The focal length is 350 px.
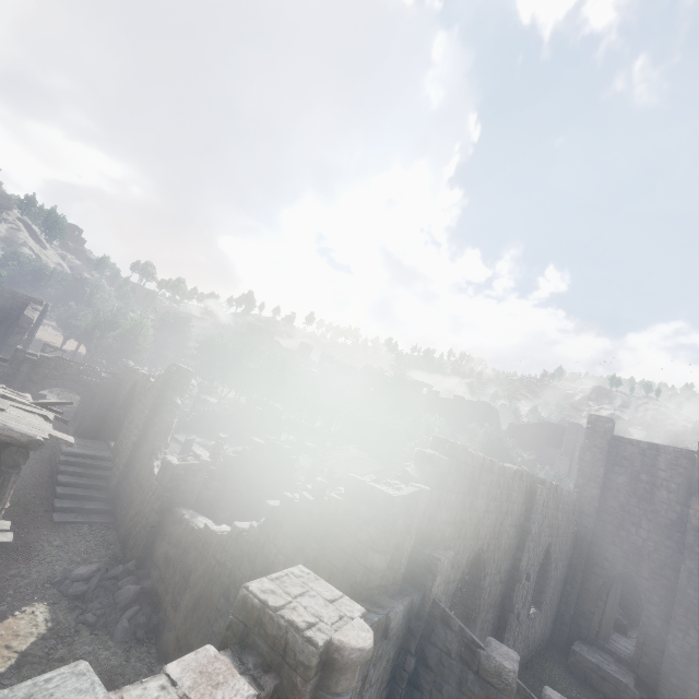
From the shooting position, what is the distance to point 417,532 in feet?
27.5

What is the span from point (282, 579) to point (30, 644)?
9950mm

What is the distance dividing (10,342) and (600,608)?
41222 millimetres

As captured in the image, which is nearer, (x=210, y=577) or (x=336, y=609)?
(x=336, y=609)

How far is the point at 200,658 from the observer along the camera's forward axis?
3605 mm

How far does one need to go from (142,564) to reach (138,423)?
729 centimetres

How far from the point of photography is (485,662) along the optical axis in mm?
7176

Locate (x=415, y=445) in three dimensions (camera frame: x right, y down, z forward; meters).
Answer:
(4.77, 6.90, 25.25)

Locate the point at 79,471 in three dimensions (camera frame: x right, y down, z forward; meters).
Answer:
(-13.50, 6.08, 17.45)

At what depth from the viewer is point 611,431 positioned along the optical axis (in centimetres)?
2109

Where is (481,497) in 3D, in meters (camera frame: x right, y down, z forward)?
(4.06, 4.56, 10.77)

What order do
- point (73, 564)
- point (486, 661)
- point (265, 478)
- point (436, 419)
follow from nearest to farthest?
point (486, 661) < point (73, 564) < point (265, 478) < point (436, 419)

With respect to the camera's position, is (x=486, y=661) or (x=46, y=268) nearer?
(x=486, y=661)

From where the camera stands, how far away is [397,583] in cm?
747

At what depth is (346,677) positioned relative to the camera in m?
4.12

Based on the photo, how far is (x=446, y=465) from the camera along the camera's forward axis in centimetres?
891

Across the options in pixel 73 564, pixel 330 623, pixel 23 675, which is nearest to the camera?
pixel 330 623

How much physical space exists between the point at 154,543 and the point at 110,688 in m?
4.49

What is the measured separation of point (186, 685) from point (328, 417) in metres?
54.4

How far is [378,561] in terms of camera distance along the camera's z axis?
6844 millimetres

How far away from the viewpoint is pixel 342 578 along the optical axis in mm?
7109

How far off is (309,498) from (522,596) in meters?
10.9
